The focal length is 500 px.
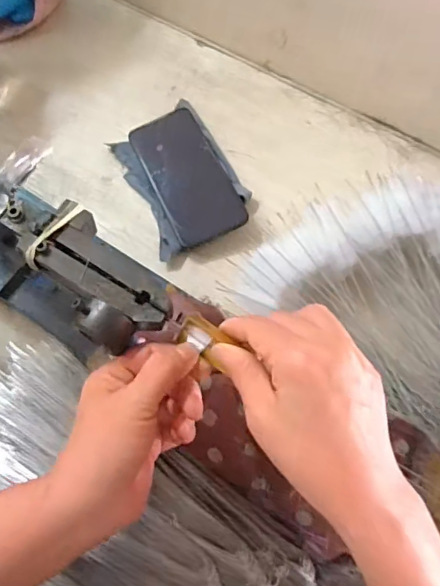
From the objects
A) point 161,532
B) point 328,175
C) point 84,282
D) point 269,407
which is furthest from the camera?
point 328,175

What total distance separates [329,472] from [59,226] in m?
0.23

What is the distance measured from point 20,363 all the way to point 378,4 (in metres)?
0.49

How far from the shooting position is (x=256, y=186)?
567 millimetres

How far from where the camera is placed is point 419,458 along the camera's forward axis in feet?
1.39

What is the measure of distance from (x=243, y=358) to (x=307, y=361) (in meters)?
0.05

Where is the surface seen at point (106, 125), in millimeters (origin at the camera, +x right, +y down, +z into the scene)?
(-136, -201, 569)

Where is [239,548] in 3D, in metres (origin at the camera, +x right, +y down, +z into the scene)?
(0.011, 0.189, 0.404)

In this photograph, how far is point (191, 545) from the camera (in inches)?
15.81

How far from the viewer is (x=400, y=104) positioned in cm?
57.0

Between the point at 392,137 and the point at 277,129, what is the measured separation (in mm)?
133

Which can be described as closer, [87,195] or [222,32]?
[87,195]

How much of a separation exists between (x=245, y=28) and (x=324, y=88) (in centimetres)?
11.9

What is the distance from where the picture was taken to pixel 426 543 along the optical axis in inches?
10.74

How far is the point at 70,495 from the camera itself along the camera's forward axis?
286 millimetres

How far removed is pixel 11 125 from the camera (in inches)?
22.12

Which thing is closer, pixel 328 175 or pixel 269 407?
pixel 269 407

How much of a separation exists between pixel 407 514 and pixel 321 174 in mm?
396

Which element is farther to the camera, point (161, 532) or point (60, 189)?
point (60, 189)

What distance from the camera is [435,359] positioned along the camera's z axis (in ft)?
1.65

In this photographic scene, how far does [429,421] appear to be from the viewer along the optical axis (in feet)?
1.57

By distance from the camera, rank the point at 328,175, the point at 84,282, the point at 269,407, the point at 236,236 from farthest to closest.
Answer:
the point at 328,175 → the point at 236,236 → the point at 84,282 → the point at 269,407

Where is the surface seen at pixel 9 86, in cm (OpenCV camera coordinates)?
(-25.9, -25.6, 56.8)
